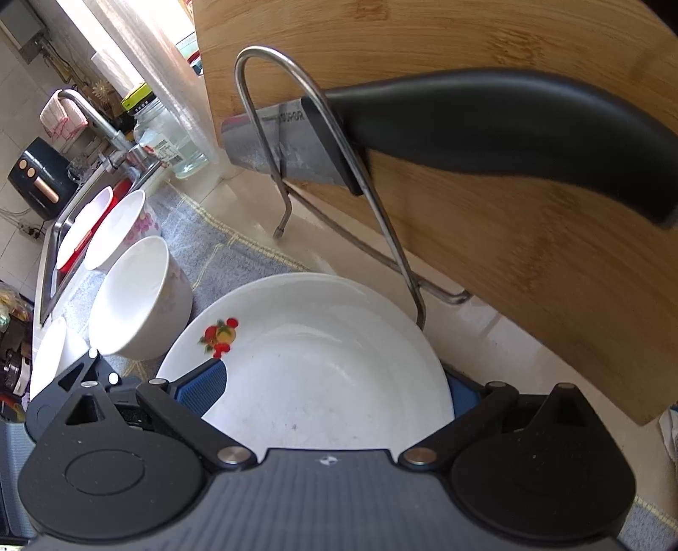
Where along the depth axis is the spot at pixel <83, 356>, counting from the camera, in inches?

approximately 6.7 inches

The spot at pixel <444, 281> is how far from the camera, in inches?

approximately 6.9 inches

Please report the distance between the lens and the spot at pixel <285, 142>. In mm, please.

approximately 154 millimeters

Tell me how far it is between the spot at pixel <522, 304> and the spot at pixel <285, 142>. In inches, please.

approximately 5.3 inches

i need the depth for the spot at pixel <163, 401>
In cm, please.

approximately 7.3 centimeters

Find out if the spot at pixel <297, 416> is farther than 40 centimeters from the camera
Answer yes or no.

no

